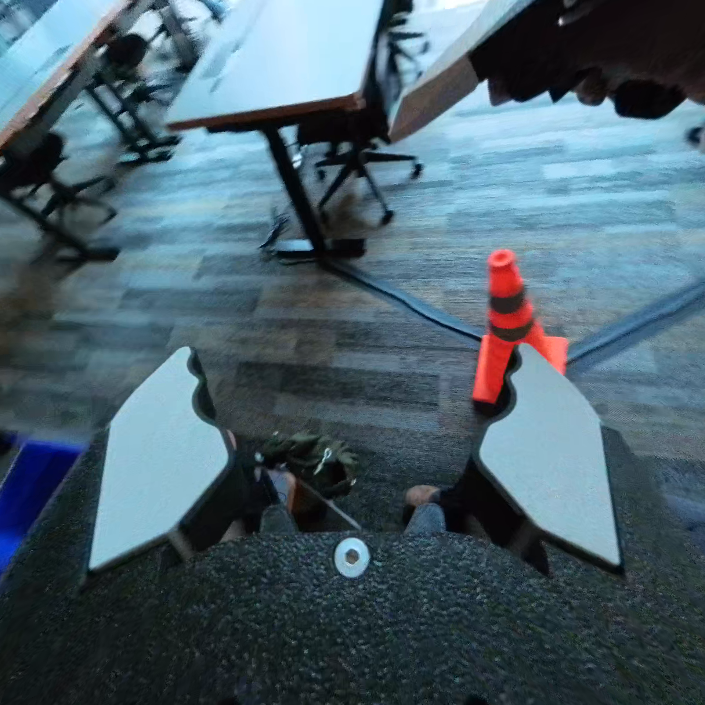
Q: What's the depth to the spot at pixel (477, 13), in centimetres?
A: 236.7 centimetres
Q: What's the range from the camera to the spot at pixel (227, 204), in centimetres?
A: 209.2 centimetres
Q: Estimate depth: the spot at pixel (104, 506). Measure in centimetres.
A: 6.2 centimetres
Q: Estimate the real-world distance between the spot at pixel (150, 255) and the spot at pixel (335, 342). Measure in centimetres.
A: 156.5 centimetres
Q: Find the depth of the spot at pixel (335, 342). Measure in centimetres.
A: 147.2 centimetres
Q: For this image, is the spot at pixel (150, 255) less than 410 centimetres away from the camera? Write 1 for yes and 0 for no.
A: 1
